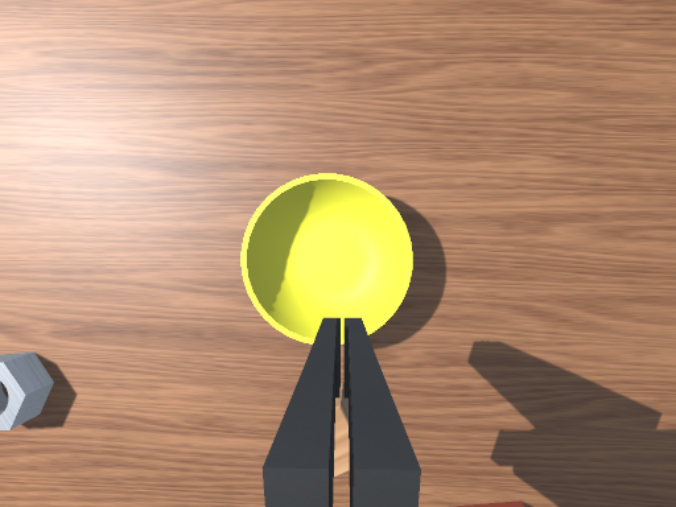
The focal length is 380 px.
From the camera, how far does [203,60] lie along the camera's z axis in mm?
224

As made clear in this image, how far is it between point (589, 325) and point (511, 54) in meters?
0.159

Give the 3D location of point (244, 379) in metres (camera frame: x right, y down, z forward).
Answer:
(-0.056, 0.075, 0.227)

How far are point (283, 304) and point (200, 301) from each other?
0.180 feet

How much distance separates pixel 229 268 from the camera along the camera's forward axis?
22.6cm

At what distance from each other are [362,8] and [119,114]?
0.511 ft

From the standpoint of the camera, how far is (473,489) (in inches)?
8.72

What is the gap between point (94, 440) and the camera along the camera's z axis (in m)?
0.233

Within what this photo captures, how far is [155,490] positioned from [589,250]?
0.293 m

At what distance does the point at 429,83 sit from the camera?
8.56 inches

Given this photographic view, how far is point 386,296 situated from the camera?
20.4cm

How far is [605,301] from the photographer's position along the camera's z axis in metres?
0.215

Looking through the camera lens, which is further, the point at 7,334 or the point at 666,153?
the point at 7,334

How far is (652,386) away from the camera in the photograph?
0.705ft

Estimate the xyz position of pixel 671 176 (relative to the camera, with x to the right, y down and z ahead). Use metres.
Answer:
(0.185, -0.043, 0.212)
